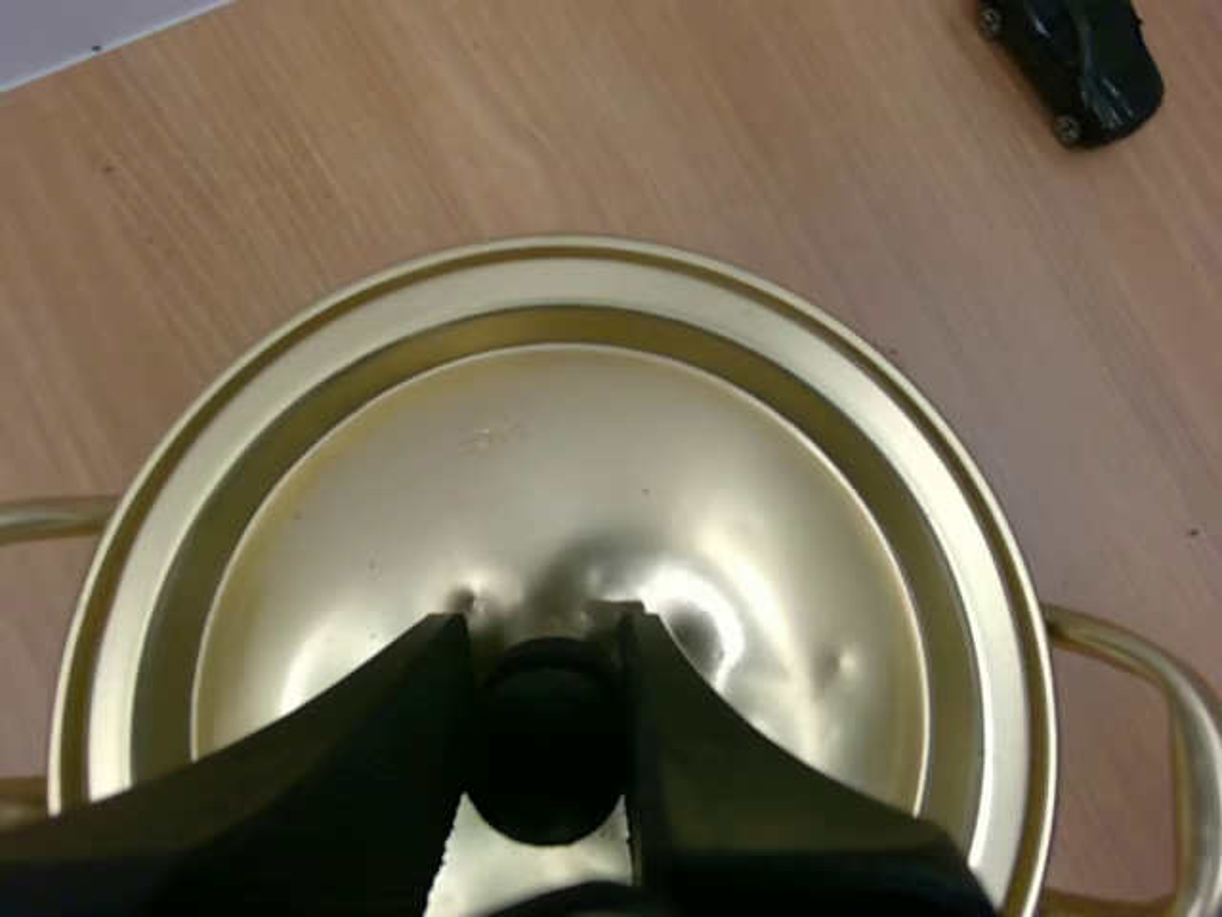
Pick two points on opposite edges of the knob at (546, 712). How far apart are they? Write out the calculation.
Physical size: about 3.0 cm
Opposite edges: (546, 639), (546, 845)
Size in the image = 845 - 639 = 206 px
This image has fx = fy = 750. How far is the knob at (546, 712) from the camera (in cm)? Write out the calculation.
Depth = focal length * physical size / size in the image = 750 * 3.0 / 206 = 10.9 cm
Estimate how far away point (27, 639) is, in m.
0.20
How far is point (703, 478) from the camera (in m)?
0.14
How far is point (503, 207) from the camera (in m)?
0.22
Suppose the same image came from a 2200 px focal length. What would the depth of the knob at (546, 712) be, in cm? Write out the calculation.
Depth = focal length * physical size / size in the image = 2200 * 3.0 / 206 = 32.0 cm
